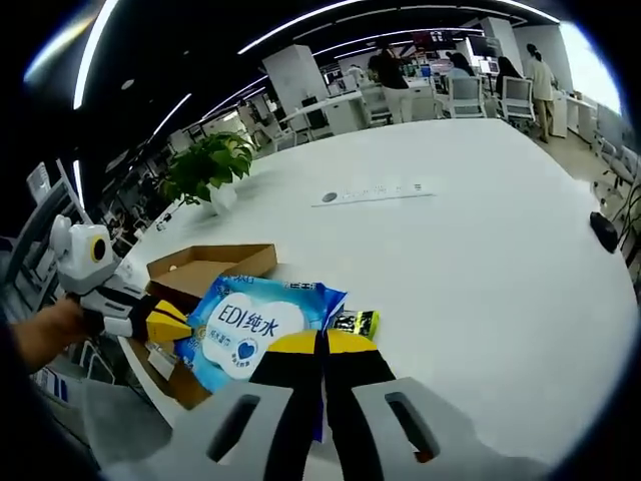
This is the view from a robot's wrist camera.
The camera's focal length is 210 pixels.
As for the spot at pixel (467, 98) and the spot at pixel (430, 329), the farther away is the spot at pixel (467, 98).
The depth of the spot at pixel (329, 106) exceeds that of the spot at pixel (266, 217) by 208cm.
The z-distance from the camera to the spot at pixel (335, 59) is 456cm.
